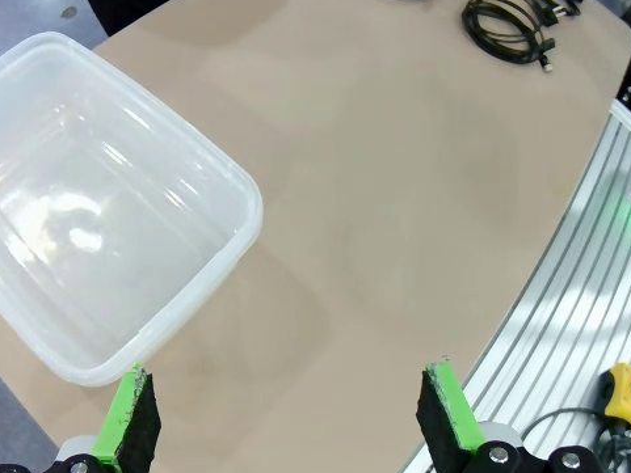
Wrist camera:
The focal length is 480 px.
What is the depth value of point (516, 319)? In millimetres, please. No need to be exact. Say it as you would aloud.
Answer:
six hundred forty-four millimetres
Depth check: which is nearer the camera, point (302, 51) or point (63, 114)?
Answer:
point (63, 114)
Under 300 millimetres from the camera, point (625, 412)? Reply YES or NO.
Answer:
NO
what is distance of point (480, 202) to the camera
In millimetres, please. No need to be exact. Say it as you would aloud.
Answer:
five hundred thirty-six millimetres
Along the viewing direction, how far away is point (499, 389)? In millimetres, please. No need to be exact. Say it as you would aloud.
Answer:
five hundred ninety-seven millimetres
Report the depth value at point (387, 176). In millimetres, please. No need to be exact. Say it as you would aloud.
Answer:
five hundred twenty-nine millimetres
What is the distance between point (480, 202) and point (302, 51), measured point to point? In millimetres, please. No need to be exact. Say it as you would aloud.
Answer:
two hundred ninety-seven millimetres
